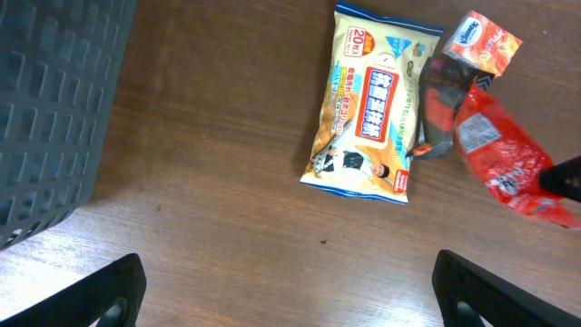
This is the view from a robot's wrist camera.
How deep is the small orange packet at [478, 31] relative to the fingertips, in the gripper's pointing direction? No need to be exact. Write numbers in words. thirty centimetres
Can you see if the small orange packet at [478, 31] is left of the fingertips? no
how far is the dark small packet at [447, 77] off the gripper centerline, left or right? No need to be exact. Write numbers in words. right by nineteen centimetres
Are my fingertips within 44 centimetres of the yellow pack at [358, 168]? yes
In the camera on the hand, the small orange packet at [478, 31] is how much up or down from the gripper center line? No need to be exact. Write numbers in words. up by six centimetres
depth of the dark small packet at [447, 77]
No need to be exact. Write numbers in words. thirty-six centimetres
